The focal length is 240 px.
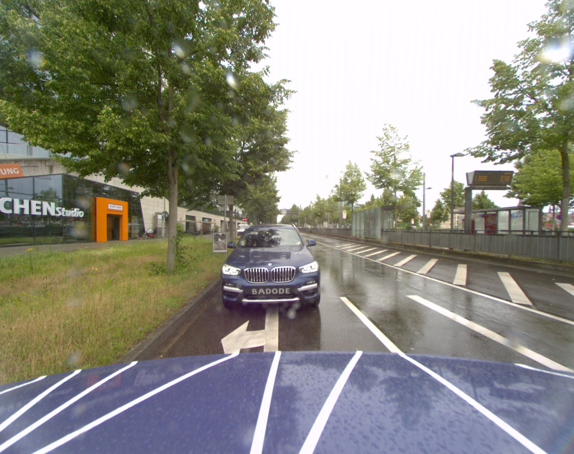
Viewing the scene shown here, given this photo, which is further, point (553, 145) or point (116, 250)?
point (116, 250)

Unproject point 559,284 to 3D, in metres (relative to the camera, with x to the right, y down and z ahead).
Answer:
(7.08, 1.51, 6.48)

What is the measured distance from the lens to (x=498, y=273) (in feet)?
26.8

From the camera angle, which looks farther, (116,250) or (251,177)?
(251,177)

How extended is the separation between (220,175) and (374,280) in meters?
6.90

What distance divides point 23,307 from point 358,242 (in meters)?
21.7

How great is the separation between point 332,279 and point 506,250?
21.1 feet

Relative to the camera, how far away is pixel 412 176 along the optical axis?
16234 millimetres

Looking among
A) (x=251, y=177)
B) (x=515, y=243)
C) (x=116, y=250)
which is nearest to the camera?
(x=515, y=243)

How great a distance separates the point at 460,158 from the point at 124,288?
14.1 m

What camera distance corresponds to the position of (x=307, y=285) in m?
4.05

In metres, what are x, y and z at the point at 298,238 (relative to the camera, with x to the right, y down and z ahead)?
(0.25, 0.28, 5.86)

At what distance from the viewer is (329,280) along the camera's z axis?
24.7ft

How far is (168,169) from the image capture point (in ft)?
21.5

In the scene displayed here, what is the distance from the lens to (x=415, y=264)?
10.3 meters

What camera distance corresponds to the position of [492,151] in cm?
932

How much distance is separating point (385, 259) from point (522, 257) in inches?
193

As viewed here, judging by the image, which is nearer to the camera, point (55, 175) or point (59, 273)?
point (59, 273)

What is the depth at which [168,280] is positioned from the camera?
658 cm

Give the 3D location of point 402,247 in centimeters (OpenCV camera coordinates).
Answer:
(723, 134, 1534)

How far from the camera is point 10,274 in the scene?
21.8 feet

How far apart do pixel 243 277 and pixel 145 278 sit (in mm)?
4092

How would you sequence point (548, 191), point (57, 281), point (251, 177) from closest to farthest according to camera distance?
point (57, 281) → point (251, 177) → point (548, 191)
